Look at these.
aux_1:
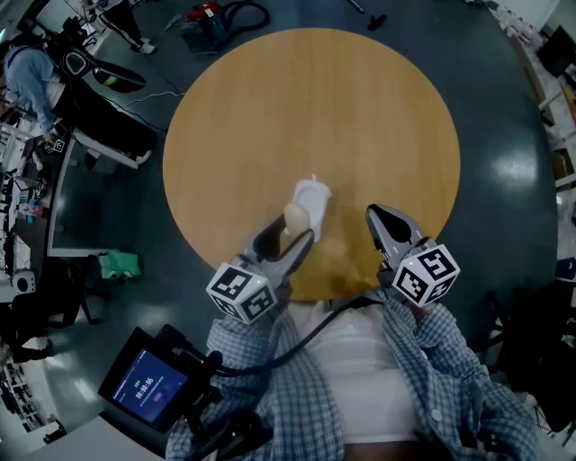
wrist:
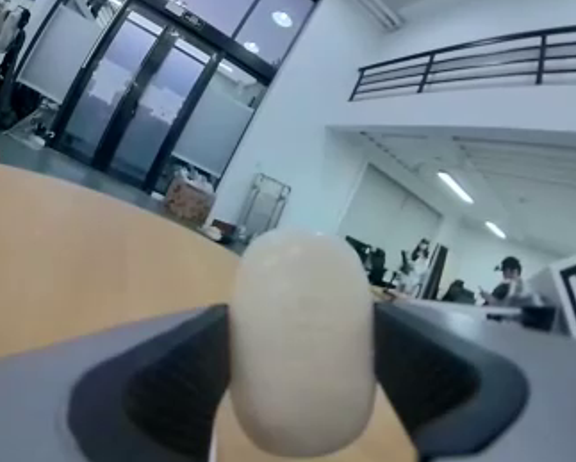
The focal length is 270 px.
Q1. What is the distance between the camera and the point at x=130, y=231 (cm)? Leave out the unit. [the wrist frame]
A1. 59

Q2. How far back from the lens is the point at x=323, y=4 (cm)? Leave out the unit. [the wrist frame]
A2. 300

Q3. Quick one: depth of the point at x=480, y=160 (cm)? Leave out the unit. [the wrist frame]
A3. 285

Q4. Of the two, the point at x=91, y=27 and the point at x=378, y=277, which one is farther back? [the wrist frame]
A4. point at x=378, y=277

